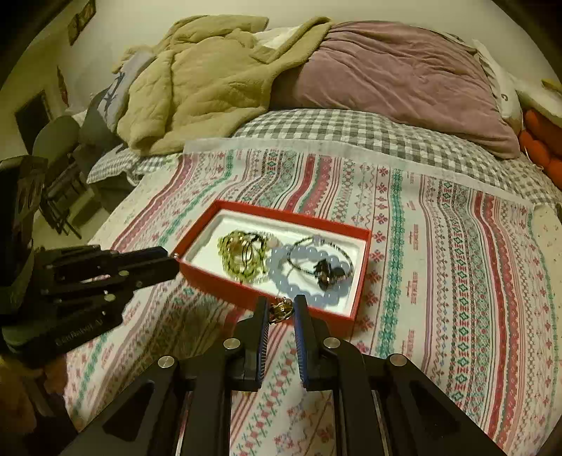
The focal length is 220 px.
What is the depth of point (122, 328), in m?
0.205
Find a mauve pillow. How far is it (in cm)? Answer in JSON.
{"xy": [352, 68], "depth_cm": 42.4}
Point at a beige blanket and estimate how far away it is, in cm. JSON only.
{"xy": [209, 78], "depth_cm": 53.1}
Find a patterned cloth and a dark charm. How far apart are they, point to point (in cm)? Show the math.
Patterned cloth: at (457, 295), depth ≈ 17.9 cm
Dark charm: at (326, 276), depth ≈ 17.5 cm
Difference across the image ≈ 16.2 cm
Depth difference = 17.9 - 17.5 = 0.4 cm
Distance = √(difference across the image² + depth difference²) = √(16.2² + 0.4²) = 16.2 cm
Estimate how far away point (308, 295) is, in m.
0.176
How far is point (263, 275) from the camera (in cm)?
19.5
